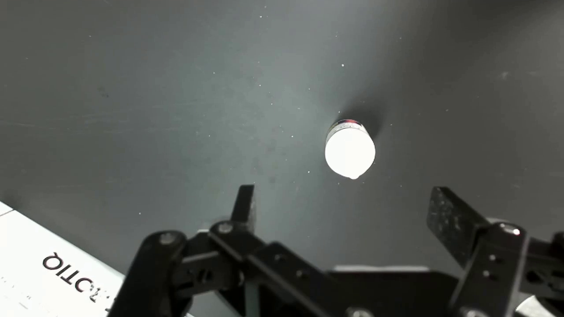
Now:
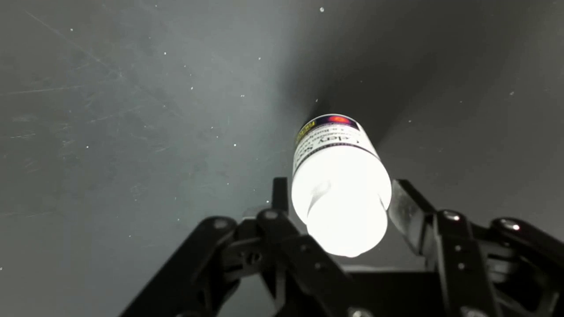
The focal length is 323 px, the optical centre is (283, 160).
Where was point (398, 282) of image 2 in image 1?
on the gripper
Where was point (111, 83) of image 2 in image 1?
[229, 100]
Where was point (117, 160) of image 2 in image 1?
[224, 144]
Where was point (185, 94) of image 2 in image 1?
[268, 107]
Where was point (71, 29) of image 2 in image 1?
[214, 72]
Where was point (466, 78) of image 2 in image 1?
[421, 101]
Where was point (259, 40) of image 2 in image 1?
[309, 79]
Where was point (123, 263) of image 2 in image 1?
[215, 212]
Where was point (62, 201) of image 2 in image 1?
[187, 169]
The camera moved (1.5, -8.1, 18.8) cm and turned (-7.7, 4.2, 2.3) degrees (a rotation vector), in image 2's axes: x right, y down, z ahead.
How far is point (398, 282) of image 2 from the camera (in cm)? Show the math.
In image 1: it moves with the camera, so can't triangulate
Depth by eye: about 9.1 cm
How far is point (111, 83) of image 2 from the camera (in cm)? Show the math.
In image 1: (229, 100)
Lens distortion: small
Without the rotation = (229, 100) rotated by (7.7, -4.2, -2.3) degrees = (199, 55)
Shift in x = 199 - 111 = 88 px
Pixels from centre = 199 - 283 = -84 px
Depth = (focal length * move right - pixels from centre * move ahead) / shift = (323 * 1.5 - (-84) * 18.8) / 88 = (484.5 - (-1579.2)) / 88 = 2063.7 / 88 = 23.5 cm
